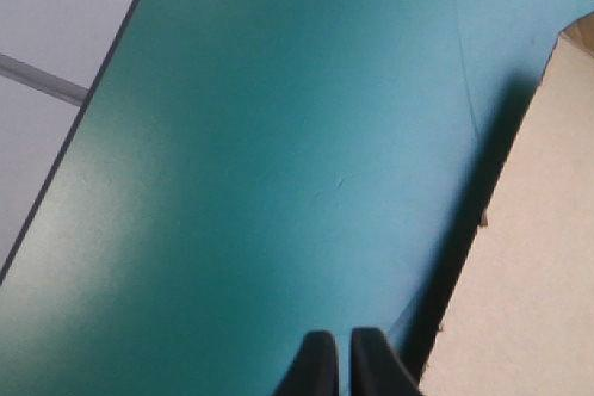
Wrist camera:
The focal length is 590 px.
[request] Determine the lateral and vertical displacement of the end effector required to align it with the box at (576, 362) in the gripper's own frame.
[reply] right 0.117 metres, then down 0.097 metres
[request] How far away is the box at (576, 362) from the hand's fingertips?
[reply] 0.210 metres
